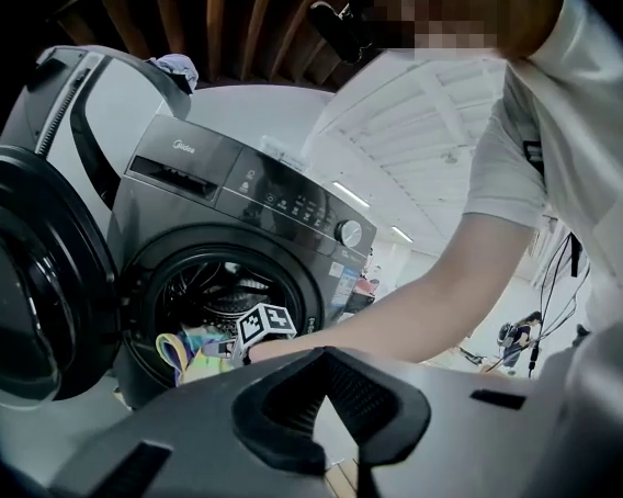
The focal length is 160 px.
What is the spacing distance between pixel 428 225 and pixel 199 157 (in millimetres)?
4497

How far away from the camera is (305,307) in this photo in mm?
396

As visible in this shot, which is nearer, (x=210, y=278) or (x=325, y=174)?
(x=210, y=278)

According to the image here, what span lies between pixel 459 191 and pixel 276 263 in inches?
118.62

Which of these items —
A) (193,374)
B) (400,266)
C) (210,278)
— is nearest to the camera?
(193,374)

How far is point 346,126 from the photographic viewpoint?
212.9 centimetres

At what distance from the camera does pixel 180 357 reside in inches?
10.81

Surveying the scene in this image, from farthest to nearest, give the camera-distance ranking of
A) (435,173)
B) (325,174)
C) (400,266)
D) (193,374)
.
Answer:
(400,266), (325,174), (435,173), (193,374)

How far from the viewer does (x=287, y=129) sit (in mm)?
1594

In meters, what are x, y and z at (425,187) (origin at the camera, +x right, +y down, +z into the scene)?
(1.946, -1.111, 2.437)

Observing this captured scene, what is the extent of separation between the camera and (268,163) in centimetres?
29.5

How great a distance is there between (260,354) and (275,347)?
0.110 ft

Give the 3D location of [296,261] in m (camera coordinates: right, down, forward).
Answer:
(-0.032, 0.027, 0.357)

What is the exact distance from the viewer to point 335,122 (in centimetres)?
190.7

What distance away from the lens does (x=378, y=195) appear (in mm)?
3523

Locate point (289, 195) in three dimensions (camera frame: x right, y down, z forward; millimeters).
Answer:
(-45, -106, 321)

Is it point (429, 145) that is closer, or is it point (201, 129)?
point (201, 129)

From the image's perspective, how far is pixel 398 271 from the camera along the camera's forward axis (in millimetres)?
5533

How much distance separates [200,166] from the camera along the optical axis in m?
0.25

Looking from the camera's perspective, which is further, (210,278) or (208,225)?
(210,278)

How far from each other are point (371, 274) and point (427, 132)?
15.298 ft

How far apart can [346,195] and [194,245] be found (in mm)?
4262

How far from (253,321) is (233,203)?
21.2cm
